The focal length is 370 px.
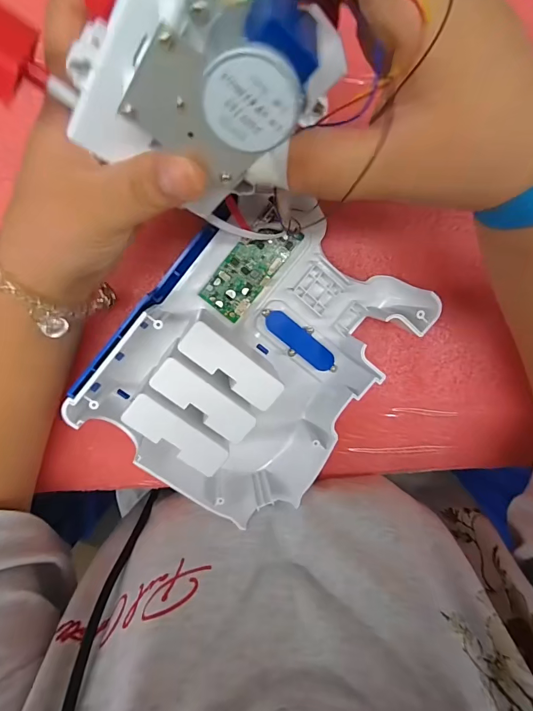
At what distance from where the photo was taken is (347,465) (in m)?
0.265

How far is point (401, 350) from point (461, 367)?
0.043m

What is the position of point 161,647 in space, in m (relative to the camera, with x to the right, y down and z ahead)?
(-0.050, 0.139, 0.178)

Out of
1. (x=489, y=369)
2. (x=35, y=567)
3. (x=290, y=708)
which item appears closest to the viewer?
(x=290, y=708)

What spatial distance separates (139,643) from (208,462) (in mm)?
89

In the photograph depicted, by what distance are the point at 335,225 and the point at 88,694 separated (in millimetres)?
286

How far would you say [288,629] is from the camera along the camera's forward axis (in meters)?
0.196

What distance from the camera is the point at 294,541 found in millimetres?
229

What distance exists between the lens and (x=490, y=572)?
8.60 inches

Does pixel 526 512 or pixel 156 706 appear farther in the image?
pixel 526 512

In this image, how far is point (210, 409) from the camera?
199 mm

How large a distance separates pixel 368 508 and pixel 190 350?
0.144 metres

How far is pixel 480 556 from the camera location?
0.764ft

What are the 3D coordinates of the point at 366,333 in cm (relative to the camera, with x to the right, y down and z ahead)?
(6.8, -1.5, 25.4)

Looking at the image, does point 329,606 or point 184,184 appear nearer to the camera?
point 184,184

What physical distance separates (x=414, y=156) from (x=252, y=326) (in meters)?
0.145

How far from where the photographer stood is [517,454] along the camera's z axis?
0.828 feet

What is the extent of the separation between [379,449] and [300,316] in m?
0.111

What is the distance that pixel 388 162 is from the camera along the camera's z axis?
11.8cm

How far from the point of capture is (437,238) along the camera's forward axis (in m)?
0.243

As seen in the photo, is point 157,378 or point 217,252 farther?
point 217,252

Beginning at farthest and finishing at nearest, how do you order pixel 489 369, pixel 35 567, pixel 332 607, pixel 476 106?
pixel 489 369, pixel 35 567, pixel 332 607, pixel 476 106

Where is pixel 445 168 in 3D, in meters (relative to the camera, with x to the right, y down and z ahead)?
(0.056, -0.059, 0.118)
